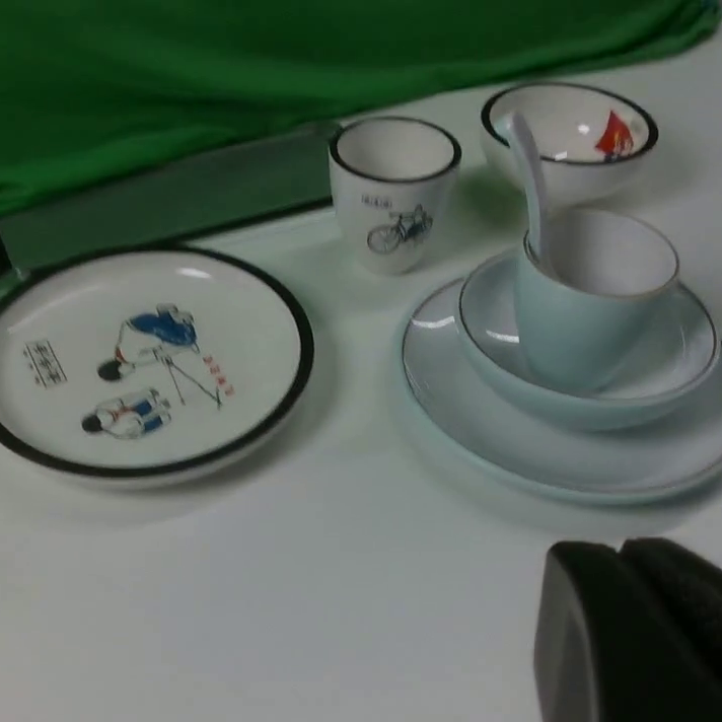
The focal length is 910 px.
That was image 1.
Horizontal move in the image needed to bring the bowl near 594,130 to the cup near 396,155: left.
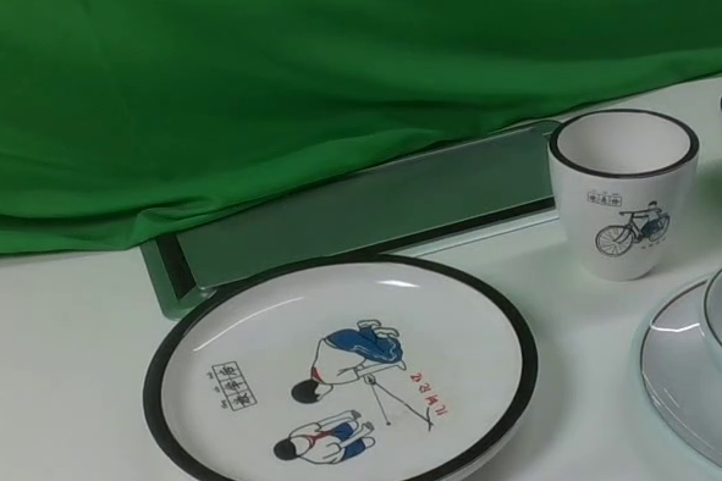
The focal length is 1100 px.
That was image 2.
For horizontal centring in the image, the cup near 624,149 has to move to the left.
